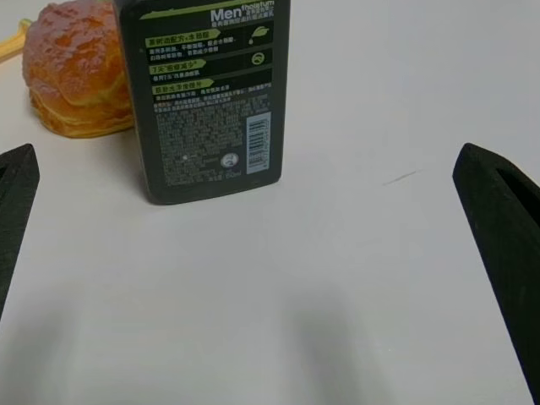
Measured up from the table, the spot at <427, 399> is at 0 millimeters.
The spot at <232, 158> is 23 millimeters above the table.
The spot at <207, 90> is 61 millimeters above the table.
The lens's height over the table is 188 millimeters.
